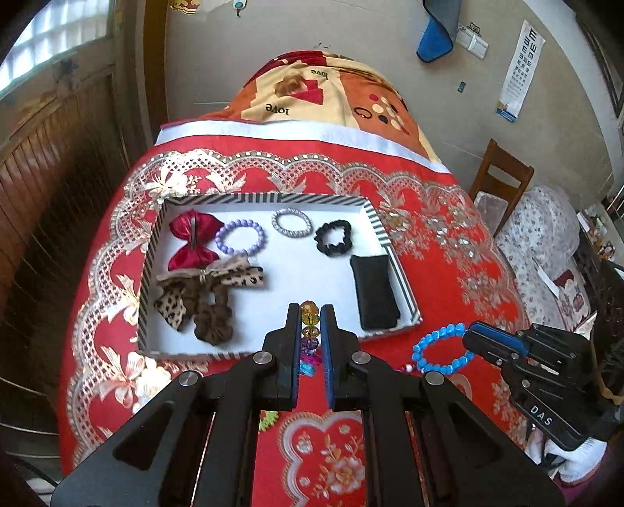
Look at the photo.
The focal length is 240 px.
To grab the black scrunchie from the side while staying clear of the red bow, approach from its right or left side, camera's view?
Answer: right
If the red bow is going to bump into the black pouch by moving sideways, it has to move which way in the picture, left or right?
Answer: right
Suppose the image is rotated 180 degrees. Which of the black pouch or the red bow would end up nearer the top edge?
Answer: the black pouch
